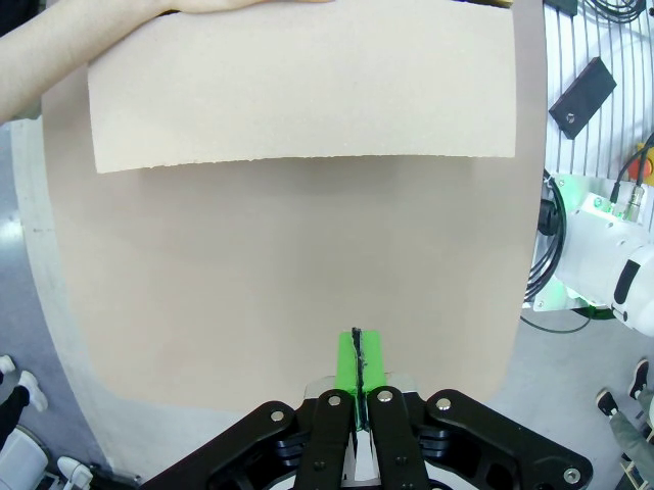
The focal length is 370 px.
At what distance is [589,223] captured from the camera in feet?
1.537

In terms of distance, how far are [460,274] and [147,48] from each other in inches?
15.09

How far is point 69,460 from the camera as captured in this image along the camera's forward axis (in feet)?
6.022

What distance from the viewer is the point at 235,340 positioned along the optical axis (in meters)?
0.440

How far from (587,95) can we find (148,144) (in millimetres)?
609

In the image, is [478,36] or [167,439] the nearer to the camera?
[478,36]

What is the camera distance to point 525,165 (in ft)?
1.197

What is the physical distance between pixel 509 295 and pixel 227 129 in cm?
37.0

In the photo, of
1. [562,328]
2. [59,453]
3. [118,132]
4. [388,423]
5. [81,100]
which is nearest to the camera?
[388,423]

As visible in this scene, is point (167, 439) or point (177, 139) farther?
point (167, 439)

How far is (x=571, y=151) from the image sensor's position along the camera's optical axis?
0.494 m

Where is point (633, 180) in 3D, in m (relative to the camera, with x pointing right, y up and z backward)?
(0.530, 0.118, -0.470)

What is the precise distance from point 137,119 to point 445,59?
0.754 feet

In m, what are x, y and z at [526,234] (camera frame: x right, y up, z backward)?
(0.237, 0.017, -0.391)

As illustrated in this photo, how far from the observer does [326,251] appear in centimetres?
40.0

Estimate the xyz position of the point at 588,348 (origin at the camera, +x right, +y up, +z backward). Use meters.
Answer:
(1.302, -0.493, -1.459)

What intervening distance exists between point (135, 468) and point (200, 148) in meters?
2.389

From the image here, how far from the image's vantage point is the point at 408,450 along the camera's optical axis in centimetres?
8.9

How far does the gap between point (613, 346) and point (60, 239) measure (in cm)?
219.4

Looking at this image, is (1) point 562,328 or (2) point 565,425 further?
(2) point 565,425

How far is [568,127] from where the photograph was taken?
469mm

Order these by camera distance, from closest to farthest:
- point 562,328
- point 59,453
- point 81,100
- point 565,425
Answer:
point 81,100 < point 562,328 < point 565,425 < point 59,453

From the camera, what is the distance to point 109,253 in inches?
15.91
